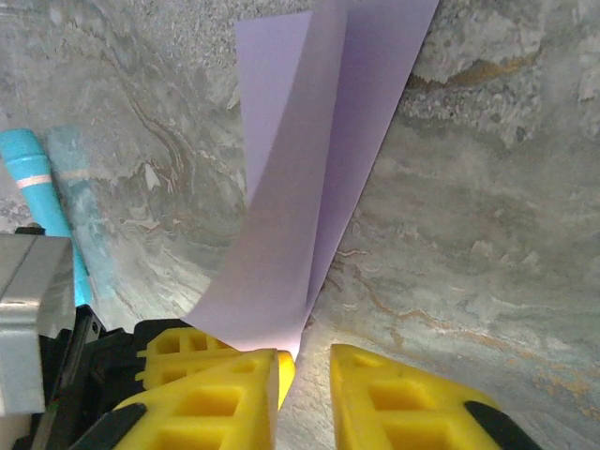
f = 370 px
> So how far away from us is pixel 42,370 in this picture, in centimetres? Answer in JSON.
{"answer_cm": 10}
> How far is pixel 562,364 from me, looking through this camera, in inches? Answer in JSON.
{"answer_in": 4}
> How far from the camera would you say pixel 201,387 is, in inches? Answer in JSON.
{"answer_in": 3}
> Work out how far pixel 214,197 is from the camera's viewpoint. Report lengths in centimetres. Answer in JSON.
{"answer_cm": 19}
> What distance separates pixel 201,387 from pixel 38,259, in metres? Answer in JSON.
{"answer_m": 0.07}
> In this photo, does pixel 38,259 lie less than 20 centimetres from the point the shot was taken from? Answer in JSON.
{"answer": true}
